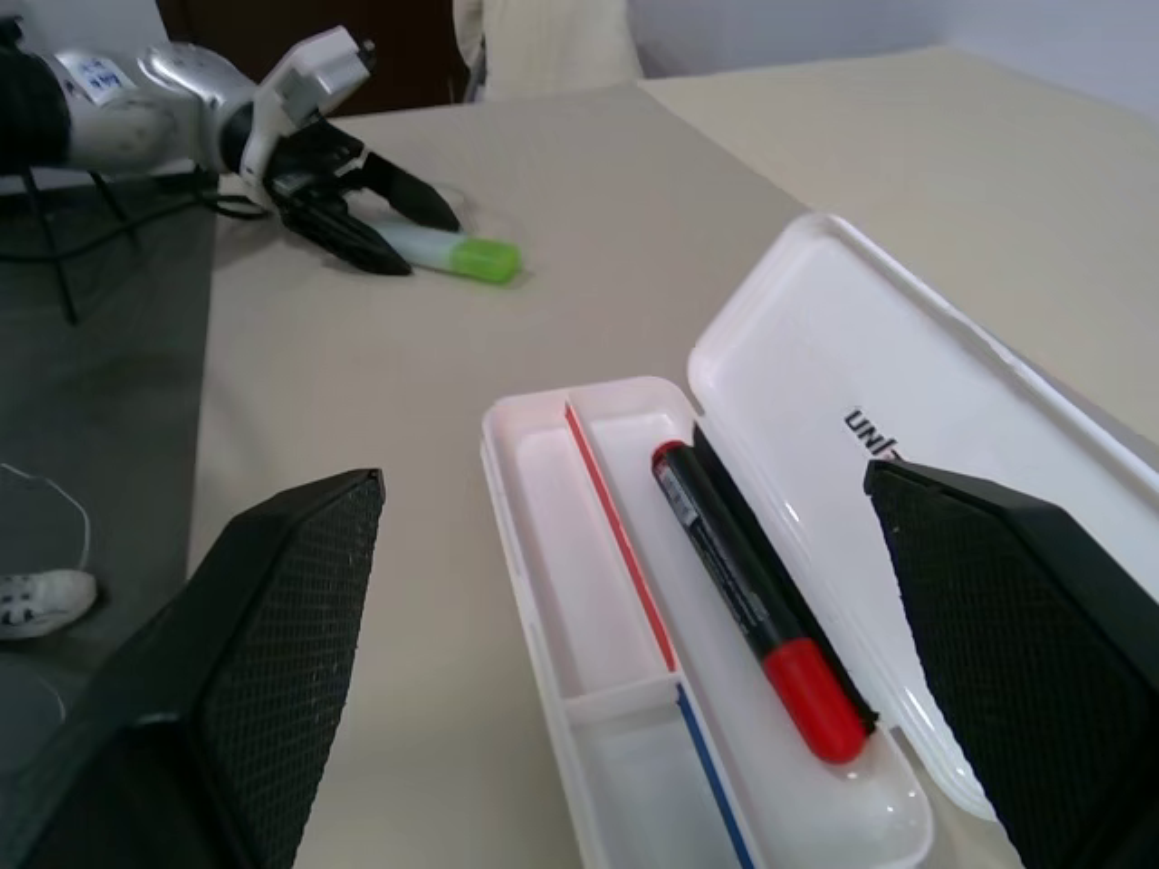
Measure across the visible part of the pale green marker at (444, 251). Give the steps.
Physical size: about 8.4 cm
Edge pixels: (385, 239), (520, 267)
Apparent size = sqrt((520 - 385)^2 + (267 - 239)^2) = 138 px
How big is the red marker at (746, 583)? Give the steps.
Physical size: about 12.4 cm
Edge pixels: (664, 444), (850, 759)
Apparent size = sqrt((850 - 664)^2 + (759 - 444)^2) = 366 px
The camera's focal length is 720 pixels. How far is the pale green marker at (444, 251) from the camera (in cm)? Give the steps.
Distance from the camera = focal length * physical size / apparent size = 720 * 8.4 / 138 = 43.8 cm
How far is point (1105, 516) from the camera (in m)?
0.184
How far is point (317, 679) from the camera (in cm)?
7.5
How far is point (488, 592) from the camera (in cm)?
25.6
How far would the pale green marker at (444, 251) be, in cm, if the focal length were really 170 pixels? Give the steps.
Distance from the camera = focal length * physical size / apparent size = 170 * 8.4 / 138 = 10.3 cm
